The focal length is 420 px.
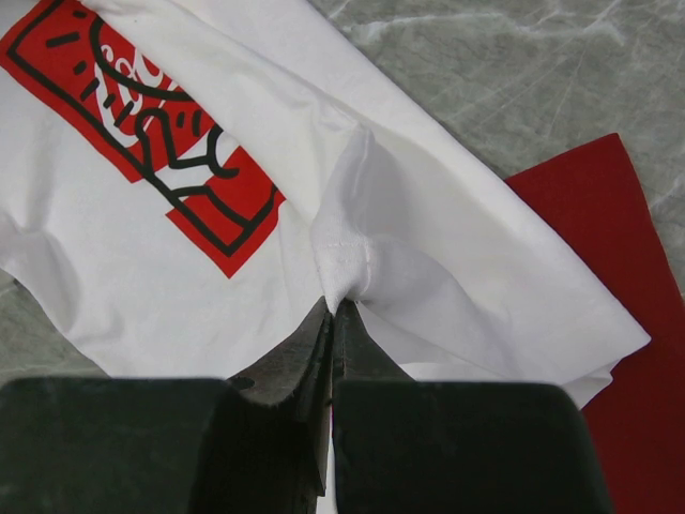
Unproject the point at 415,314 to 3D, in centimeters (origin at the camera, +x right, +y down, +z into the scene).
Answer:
(3.2, 3.0, 20.9)

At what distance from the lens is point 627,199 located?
0.23 meters

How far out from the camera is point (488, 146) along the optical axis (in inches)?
10.30

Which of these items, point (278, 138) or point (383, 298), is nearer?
point (383, 298)

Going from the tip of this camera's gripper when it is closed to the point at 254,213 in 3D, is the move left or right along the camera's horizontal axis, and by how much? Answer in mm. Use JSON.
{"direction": "left", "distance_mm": 61}

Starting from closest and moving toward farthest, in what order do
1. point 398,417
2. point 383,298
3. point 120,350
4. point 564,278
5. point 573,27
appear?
point 398,417 → point 383,298 → point 564,278 → point 573,27 → point 120,350

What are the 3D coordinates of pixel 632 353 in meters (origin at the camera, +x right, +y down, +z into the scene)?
(0.158, 0.055, 0.233)

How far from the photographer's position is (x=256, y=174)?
28.8cm

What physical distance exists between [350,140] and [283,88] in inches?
2.25

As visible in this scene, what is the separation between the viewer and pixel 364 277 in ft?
0.52

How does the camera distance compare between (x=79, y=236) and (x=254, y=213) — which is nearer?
(x=254, y=213)

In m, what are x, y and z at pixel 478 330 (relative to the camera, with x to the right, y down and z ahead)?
(0.069, 0.041, 0.226)

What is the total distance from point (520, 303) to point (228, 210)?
0.20m

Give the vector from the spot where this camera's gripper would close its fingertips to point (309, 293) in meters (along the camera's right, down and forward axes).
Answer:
(-0.020, 0.006, 0.116)

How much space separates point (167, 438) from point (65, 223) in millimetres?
352

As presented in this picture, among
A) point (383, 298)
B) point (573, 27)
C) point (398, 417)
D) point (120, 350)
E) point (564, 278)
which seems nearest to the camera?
point (398, 417)

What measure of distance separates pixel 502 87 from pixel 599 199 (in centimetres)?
9.0

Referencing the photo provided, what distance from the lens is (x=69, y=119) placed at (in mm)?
312

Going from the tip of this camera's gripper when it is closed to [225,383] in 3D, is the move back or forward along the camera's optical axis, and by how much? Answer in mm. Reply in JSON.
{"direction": "back", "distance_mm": 114}

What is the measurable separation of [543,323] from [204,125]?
0.25m

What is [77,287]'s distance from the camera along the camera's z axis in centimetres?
31.6

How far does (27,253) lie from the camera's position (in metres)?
0.32

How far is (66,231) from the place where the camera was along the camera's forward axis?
0.32m

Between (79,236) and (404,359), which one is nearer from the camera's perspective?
(404,359)

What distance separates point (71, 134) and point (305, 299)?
222 millimetres

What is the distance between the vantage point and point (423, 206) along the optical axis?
255 millimetres

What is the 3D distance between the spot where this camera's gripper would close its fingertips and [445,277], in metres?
0.10
